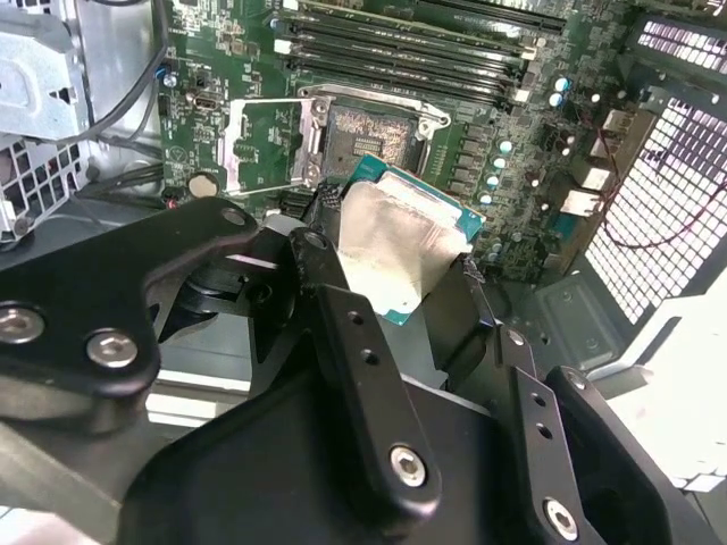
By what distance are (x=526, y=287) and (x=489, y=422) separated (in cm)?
30.3

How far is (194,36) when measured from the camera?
0.276m

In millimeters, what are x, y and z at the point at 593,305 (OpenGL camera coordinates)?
(149, -23, -288)

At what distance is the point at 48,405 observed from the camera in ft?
0.178

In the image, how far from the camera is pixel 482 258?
0.367m

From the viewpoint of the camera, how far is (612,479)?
9.0cm

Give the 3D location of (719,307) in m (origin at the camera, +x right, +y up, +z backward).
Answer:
(0.166, -0.017, -0.206)

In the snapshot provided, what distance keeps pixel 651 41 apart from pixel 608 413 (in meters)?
0.242

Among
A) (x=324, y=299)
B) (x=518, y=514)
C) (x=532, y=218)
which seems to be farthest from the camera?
(x=532, y=218)

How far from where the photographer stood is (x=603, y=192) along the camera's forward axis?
300 mm

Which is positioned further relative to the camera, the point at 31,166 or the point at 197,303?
the point at 31,166

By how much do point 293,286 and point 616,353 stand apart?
0.220m

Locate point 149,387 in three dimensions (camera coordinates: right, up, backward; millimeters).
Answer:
(-29, -16, -62)

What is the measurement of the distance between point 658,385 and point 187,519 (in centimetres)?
26.7

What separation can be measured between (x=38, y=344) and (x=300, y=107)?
0.891 ft

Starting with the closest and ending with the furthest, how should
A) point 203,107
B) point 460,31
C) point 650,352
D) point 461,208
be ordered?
point 461,208 → point 650,352 → point 460,31 → point 203,107

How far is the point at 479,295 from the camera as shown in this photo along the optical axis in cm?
13.4

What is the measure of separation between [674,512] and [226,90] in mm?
305

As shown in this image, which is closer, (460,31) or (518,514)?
(518,514)

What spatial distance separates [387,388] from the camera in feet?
0.241

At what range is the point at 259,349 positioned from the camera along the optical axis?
10.6 cm

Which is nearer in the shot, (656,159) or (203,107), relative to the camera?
(656,159)

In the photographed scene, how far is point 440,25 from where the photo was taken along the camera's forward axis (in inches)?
10.61
